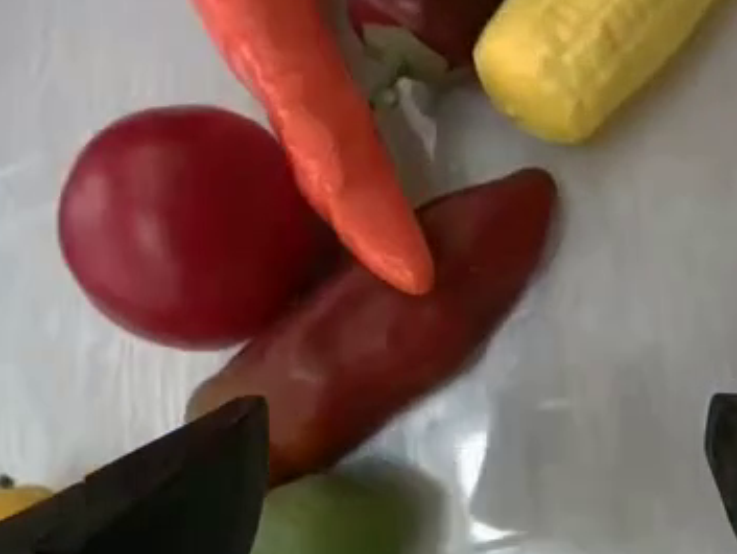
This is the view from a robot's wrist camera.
Operator: How far is pixel [573, 345] from me, looking through this camera? Reply in plain English.
Robot: Around 185 millimeters.
Operator: In this photo, does pixel [596, 145] lie less than 300 millimeters from the point the shot was taken from? (yes/no)
Robot: Yes.
Operator: Farther one, pixel [239, 471] or pixel [370, 475]? Reply in plain English.
Robot: Pixel [370, 475] is further away.
Operator: Depth of pixel [305, 93] from the viewer? Reply in plain English.
Robot: It's roughly 181 millimeters from the lens.
Operator: How far is pixel [658, 139] from where the picture was taken? Reply in plain English.
Robot: It's about 184 millimeters away.
